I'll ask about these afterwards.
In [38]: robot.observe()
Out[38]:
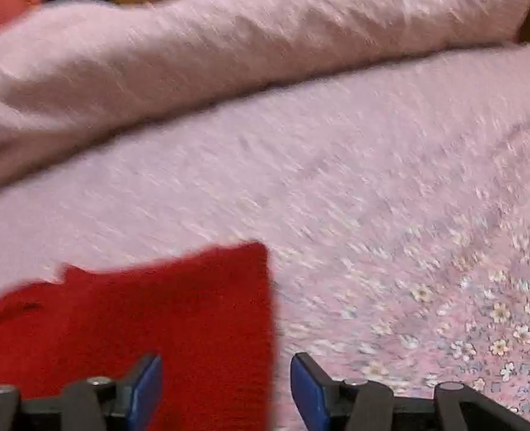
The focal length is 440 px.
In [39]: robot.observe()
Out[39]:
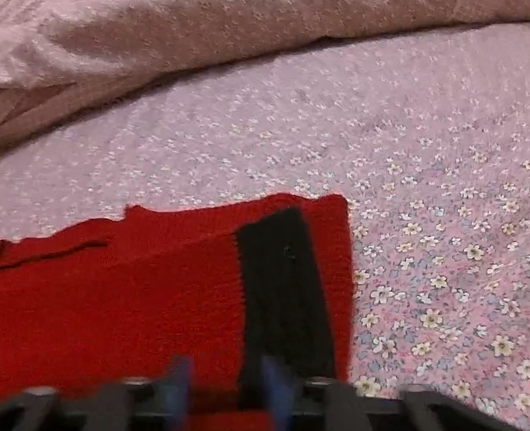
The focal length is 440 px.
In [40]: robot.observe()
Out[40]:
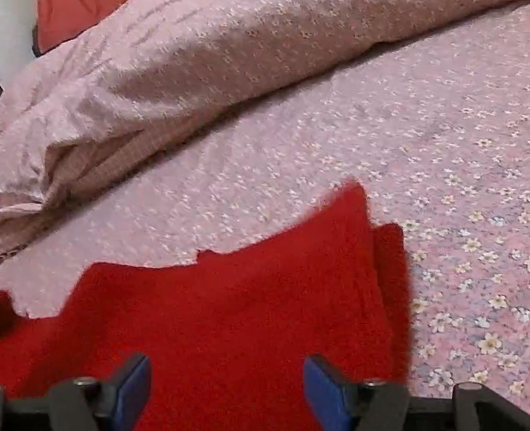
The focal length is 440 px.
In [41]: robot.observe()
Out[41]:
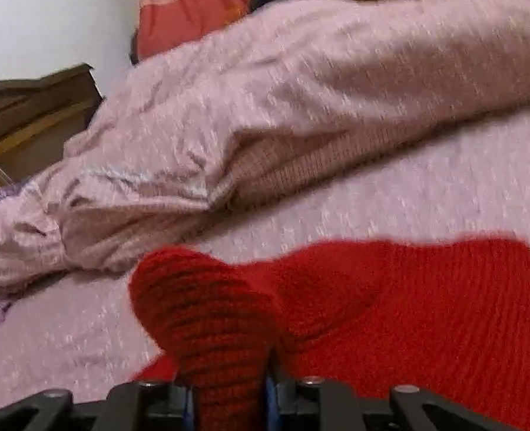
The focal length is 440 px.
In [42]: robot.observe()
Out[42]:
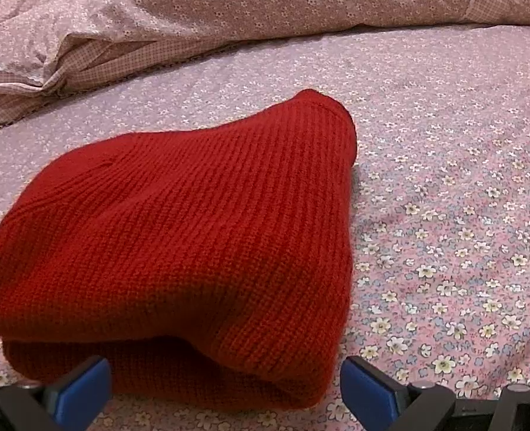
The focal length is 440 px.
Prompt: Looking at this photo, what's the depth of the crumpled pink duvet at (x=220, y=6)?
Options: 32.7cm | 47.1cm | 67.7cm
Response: 67.7cm

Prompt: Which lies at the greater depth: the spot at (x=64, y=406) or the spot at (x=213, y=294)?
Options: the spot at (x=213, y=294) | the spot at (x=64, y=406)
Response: the spot at (x=213, y=294)

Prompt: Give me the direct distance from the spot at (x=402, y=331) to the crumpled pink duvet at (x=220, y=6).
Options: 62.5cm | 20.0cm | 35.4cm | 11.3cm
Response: 62.5cm

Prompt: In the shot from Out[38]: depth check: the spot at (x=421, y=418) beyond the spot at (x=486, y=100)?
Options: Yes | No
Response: No

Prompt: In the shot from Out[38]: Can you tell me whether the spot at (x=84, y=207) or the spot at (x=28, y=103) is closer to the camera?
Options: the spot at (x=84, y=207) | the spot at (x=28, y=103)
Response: the spot at (x=84, y=207)

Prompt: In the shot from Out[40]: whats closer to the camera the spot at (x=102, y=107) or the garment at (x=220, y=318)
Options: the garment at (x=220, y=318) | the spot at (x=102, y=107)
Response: the garment at (x=220, y=318)

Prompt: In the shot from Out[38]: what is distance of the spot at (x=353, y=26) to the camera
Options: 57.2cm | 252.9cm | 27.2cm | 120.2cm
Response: 57.2cm

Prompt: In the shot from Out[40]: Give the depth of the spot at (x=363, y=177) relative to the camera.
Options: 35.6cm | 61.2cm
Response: 35.6cm

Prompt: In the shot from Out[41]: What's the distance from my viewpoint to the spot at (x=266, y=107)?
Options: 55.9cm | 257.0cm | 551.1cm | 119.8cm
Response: 55.9cm

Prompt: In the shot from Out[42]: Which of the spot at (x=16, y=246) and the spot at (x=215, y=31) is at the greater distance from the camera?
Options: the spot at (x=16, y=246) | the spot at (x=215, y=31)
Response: the spot at (x=215, y=31)

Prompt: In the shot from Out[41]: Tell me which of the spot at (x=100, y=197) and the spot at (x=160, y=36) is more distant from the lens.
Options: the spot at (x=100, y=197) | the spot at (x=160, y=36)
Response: the spot at (x=160, y=36)

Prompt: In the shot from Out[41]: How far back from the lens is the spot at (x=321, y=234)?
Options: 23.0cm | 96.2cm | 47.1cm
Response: 47.1cm

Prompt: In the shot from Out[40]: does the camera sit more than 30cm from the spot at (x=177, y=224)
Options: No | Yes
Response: Yes

